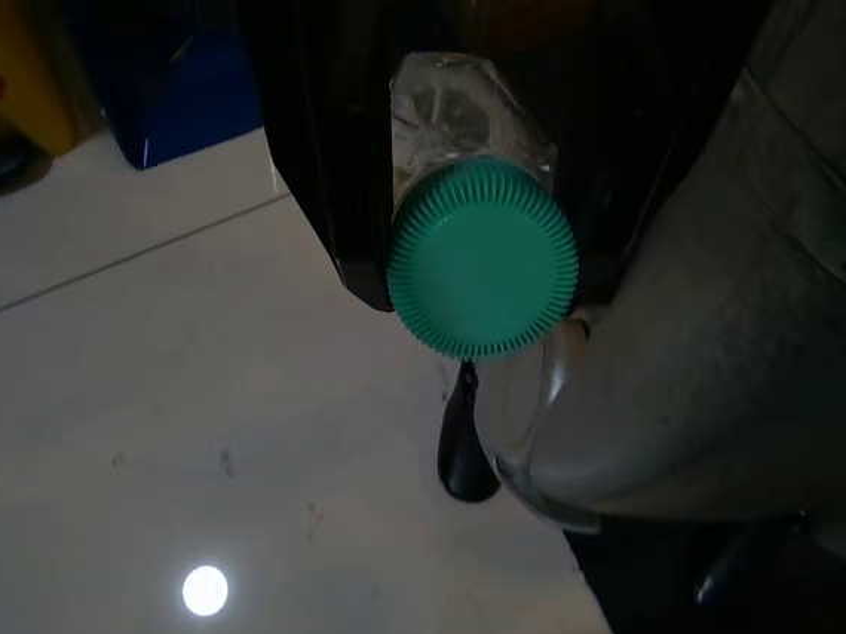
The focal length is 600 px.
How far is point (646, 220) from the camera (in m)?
0.085
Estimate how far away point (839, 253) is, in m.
0.084
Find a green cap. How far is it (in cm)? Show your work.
Position in the image: (483, 260)
Edge pixels: (389, 288), (569, 228)
Size in the image = √((569 - 389)² + (288 - 228)²) = 190 px
Actual size ≈ 2.8 cm
Distance from the camera = focal length × actual size / size in the image = 600 × 2.8 / 190 = 8.8 cm
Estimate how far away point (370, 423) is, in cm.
60.4
